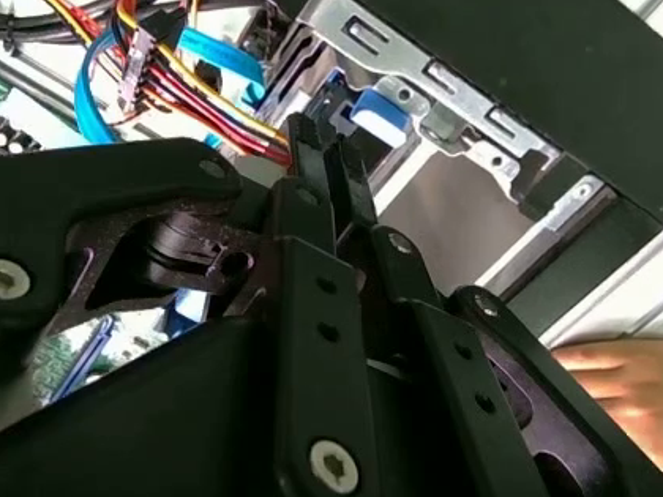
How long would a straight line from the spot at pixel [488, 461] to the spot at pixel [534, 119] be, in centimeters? 11.3 centimeters.
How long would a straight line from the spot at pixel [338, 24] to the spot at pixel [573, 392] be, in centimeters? 10.0 centimeters.
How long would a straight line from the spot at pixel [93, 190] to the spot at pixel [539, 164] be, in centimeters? 13.6 centimeters.
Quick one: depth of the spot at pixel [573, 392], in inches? 4.5 inches.
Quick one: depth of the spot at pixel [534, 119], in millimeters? 168 millimeters.
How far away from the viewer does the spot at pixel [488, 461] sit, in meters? 0.079 meters.
